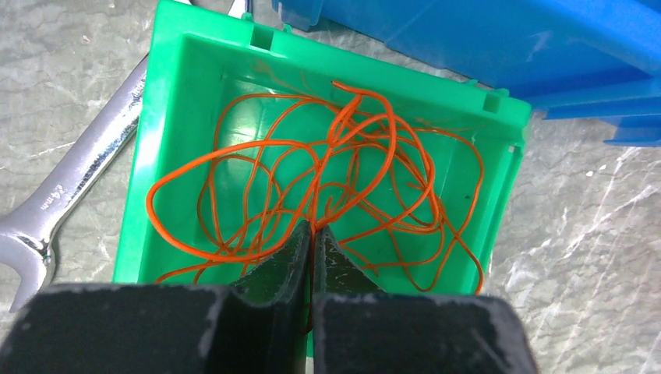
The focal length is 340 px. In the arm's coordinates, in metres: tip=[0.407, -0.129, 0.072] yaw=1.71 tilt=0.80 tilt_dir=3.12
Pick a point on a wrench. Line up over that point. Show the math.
Wrench: at (30, 225)
Going straight down, the gripper lands at: (305, 209)
Error right in the image ≈ -0.150 m
Error up in the image ≈ -0.007 m
Image right, in the arm's axes = (cos(yaw), sin(yaw)) = (cos(1.71), sin(1.71)) = (-0.139, 0.990)
Image up, in the arm's axes = (-sin(yaw), cos(yaw)) = (-0.990, -0.139)
Move = error right * image right + error up * image up = -0.150 * (-0.139, 0.990) + (-0.007) * (-0.990, -0.139) = (0.028, -0.148) m
New position = tip + move = (0.407, -0.129) + (0.028, -0.148) = (0.435, -0.277) m
Distance to move = sqrt(0.028^2 + (-0.148)^2) = 0.151 m
Already lined up (within 0.02 m)? 0.151 >= 0.02, so no
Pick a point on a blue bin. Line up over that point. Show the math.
Blue bin: at (570, 51)
Going straight down, the gripper lands at: (305, 209)
Error right in the image ≈ 0.085 m
Error up in the image ≈ 0.070 m
Image right, in the arm's axes = (cos(yaw), sin(yaw)) = (cos(1.71), sin(1.71)) = (-0.139, 0.990)
Image up, in the arm's axes = (-sin(yaw), cos(yaw)) = (-0.990, -0.139)
Move = error right * image right + error up * image up = 0.085 * (-0.139, 0.990) + 0.070 * (-0.990, -0.139) = (-0.081, 0.074) m
New position = tip + move = (0.407, -0.129) + (-0.081, 0.074) = (0.326, -0.055) m
Distance to move = sqrt((-0.081)^2 + 0.074^2) = 0.110 m
Already lined up (within 0.02 m)? 0.110 >= 0.02, so no
